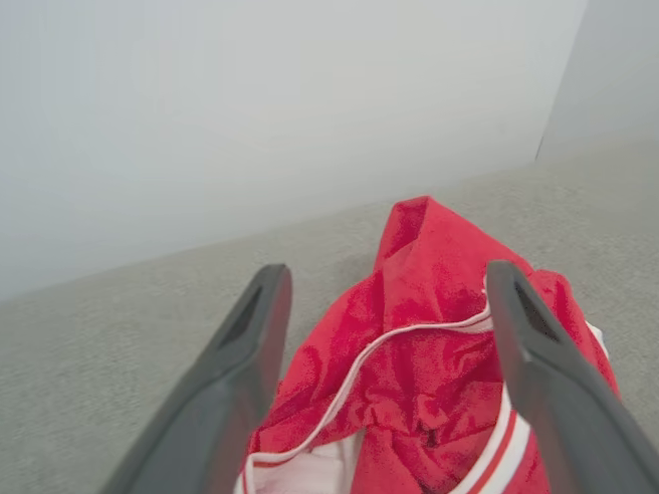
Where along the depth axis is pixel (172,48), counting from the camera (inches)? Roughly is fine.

16 in

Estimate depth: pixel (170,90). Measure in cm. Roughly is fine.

44 cm

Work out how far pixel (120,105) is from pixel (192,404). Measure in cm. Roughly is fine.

42 cm

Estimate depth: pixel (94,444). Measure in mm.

290 mm

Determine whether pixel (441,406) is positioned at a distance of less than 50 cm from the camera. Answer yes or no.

yes

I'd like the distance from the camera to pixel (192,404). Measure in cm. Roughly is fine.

7 cm

